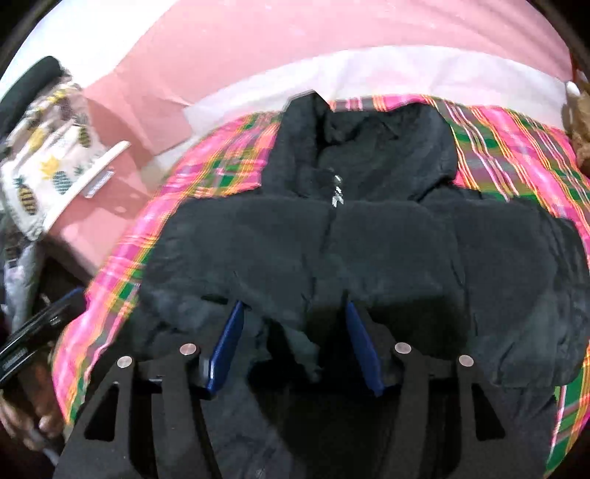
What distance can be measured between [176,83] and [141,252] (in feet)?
2.35

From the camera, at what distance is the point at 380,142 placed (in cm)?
27.0

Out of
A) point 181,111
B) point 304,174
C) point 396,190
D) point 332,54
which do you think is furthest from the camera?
point 181,111

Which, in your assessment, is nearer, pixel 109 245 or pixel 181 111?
pixel 109 245

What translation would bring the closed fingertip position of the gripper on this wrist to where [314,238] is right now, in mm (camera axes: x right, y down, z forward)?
(14, -43, 32)

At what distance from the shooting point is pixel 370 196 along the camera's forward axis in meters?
0.23

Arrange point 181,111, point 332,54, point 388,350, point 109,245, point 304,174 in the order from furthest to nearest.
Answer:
point 181,111 → point 109,245 → point 332,54 → point 304,174 → point 388,350

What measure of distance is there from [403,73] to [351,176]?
1.570 feet

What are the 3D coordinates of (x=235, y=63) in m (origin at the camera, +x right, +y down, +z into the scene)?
(-0.186, -0.584, 0.528)

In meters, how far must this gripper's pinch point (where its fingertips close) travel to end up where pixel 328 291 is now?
0.02

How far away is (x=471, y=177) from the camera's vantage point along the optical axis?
0.25 m

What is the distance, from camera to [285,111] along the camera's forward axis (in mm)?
321

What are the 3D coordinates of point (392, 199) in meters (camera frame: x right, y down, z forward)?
(0.100, -0.048, 0.211)

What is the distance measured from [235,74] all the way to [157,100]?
42.4 centimetres

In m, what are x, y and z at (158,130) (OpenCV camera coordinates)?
(-0.644, -0.553, 0.833)

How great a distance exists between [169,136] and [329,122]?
859 mm

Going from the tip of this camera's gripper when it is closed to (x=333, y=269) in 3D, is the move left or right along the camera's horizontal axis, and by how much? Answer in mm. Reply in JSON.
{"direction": "right", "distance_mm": 24}

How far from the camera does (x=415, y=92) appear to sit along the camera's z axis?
0.45 metres

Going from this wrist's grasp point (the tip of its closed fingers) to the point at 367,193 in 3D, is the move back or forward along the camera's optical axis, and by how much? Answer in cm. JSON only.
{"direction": "forward", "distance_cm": 10.0}

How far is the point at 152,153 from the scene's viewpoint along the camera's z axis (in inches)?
37.33

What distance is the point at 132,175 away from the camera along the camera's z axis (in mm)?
583

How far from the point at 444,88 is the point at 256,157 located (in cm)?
54.3

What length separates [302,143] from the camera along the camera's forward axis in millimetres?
300

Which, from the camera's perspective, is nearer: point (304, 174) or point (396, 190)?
point (396, 190)

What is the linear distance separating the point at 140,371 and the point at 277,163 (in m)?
0.28

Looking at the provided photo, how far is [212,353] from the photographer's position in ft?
0.23

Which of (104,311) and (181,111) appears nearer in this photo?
(104,311)
